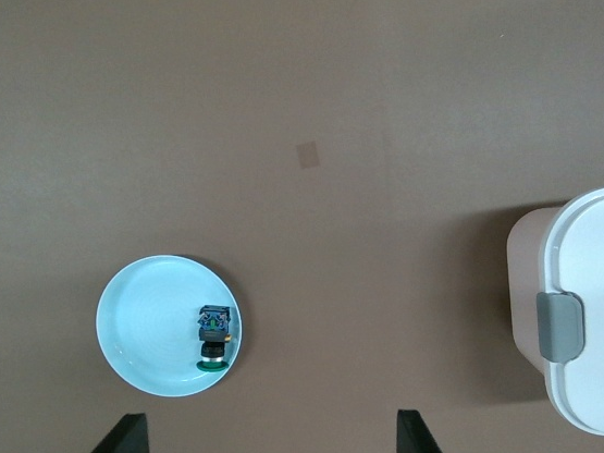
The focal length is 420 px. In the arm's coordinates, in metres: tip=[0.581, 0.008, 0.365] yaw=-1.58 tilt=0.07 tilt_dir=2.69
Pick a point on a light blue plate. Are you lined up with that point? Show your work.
Light blue plate: at (151, 320)
Going straight down, the gripper lands at: (302, 263)
Error right in the image ≈ -0.198 m
Error up in the image ≈ -0.072 m
Image right, in the arm's axes = (cos(yaw), sin(yaw)) = (cos(-1.58), sin(-1.58)) = (-0.009, -1.000)
Image up, in the arm's axes = (-sin(yaw), cos(yaw)) = (1.000, -0.009)
Move = error right * image right + error up * image up = -0.198 * (-0.009, -1.000) + (-0.072) * (1.000, -0.009) = (-0.070, 0.199) m
Goal = tip + move = (0.581, 0.008) + (-0.070, 0.199) = (0.511, 0.207) m
Distance to move = sqrt((-0.070)^2 + 0.199^2) = 0.211 m
Lined up (within 0.02 m)? 0.211 >= 0.02, so no
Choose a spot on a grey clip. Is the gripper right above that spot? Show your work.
Grey clip: at (561, 326)
Going straight down, the gripper lands at: (302, 263)
Error right in the image ≈ 0.236 m
Error up in the image ≈ -0.036 m
Image right, in the arm's axes = (cos(yaw), sin(yaw)) = (cos(-1.58), sin(-1.58)) = (-0.009, -1.000)
Image up, in the arm's axes = (-sin(yaw), cos(yaw)) = (1.000, -0.009)
Move = error right * image right + error up * image up = 0.236 * (-0.009, -1.000) + (-0.036) * (1.000, -0.009) = (-0.038, -0.236) m
Goal = tip + move = (0.581, 0.008) + (-0.038, -0.236) = (0.543, -0.228) m
Distance to move = sqrt((-0.038)^2 + (-0.236)^2) = 0.239 m
Lined up (within 0.02 m)? 0.239 >= 0.02, so no
